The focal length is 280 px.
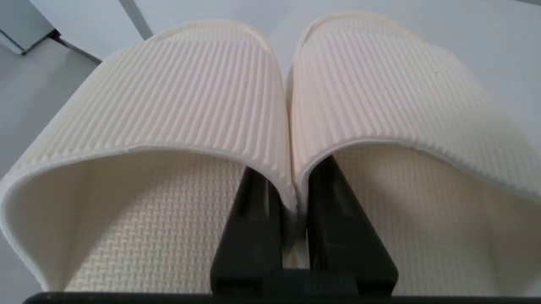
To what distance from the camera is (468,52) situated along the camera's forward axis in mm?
283

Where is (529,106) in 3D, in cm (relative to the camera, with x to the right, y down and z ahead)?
(23.3, -3.8, 24.1)

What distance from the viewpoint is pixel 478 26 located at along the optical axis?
297mm

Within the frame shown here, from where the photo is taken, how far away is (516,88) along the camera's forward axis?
0.829ft

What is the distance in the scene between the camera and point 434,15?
318mm

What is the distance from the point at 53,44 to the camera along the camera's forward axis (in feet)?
4.857

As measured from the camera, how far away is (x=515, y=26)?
28.8 cm

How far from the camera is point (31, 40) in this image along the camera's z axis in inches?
56.66

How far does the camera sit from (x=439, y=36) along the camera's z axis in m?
0.301

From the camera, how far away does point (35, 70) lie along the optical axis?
1.448 metres
